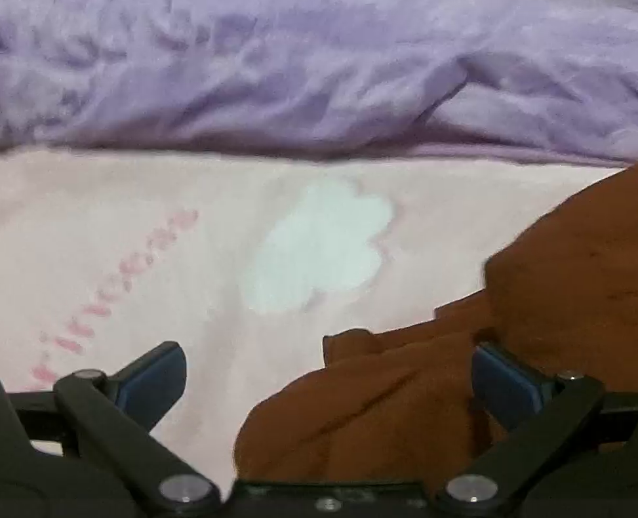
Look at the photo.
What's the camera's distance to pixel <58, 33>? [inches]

22.0in

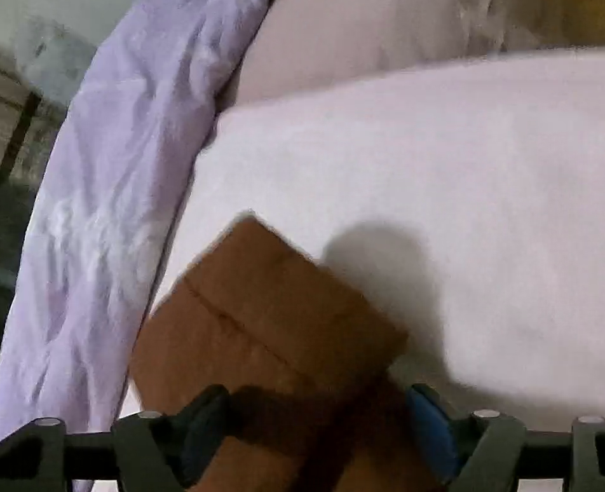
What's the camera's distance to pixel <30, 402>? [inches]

17.1in

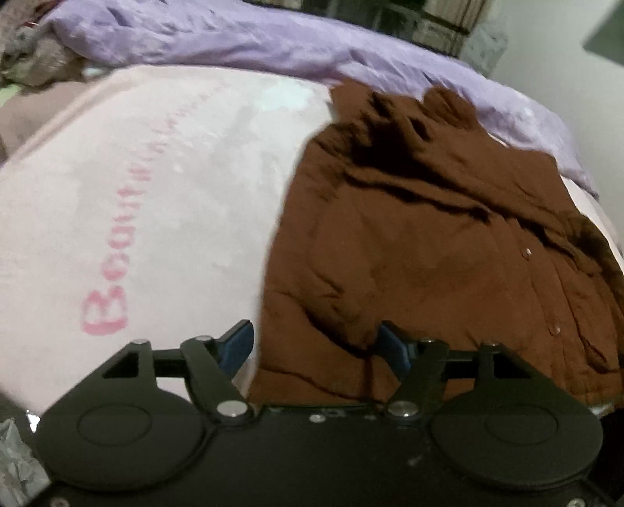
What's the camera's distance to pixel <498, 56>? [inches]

68.8in

